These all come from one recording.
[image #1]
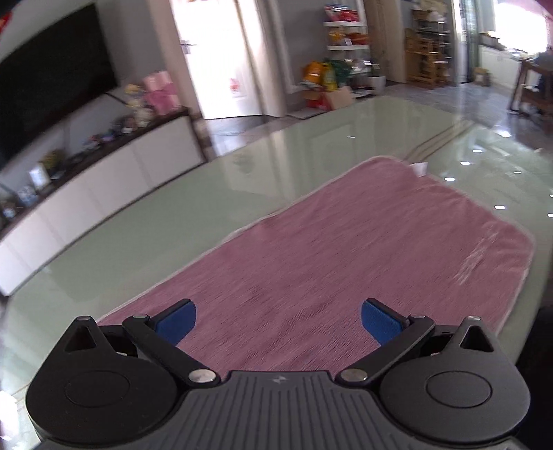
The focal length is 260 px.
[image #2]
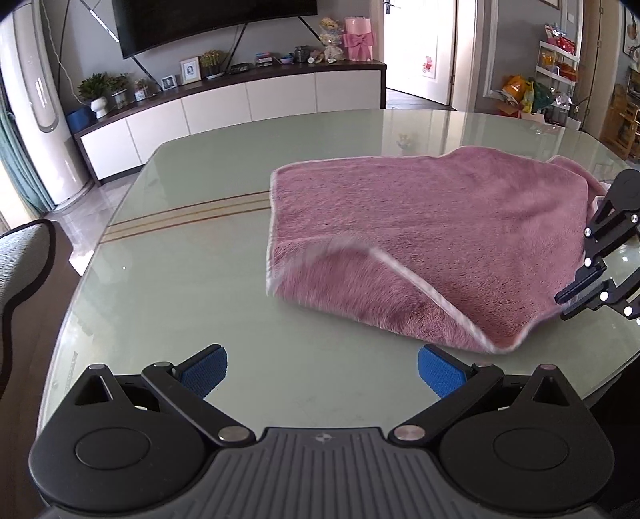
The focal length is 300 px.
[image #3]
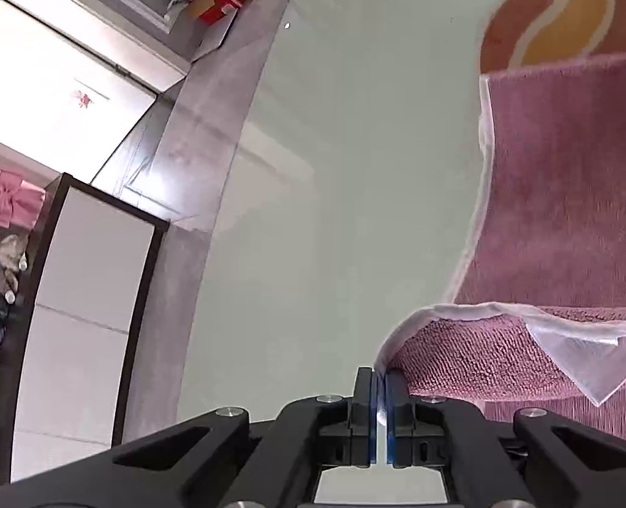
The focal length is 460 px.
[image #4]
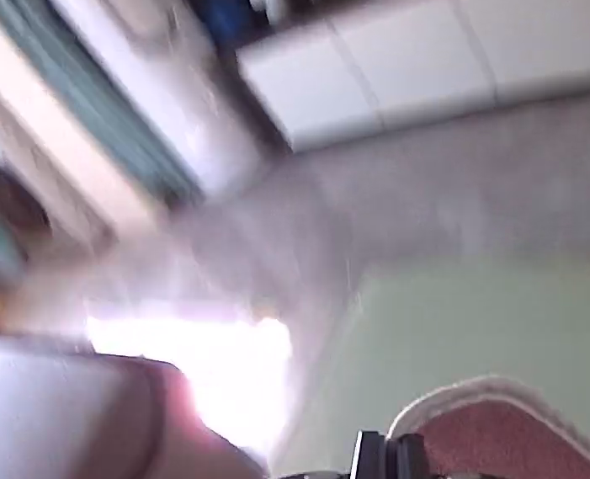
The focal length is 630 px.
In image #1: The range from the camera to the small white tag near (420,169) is 411 mm.
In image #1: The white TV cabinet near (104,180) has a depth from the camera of 1316 mm.
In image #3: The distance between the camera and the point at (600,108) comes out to 227 mm.
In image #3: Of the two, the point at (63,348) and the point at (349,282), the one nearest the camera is the point at (349,282).
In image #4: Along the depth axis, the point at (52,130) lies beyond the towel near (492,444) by 2516 mm.
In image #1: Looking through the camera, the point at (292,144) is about 551 mm away.
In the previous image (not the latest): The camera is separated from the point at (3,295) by 1303 mm.
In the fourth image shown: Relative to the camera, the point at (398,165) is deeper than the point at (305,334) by 340 mm.
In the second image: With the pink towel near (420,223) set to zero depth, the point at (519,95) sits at 1300 mm.
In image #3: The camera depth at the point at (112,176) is 2367 mm.
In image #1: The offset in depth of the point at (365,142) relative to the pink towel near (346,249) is 205 mm.
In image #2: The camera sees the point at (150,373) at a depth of 82 mm.
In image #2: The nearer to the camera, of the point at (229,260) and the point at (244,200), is the point at (229,260).
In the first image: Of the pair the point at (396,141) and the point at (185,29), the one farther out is the point at (185,29).
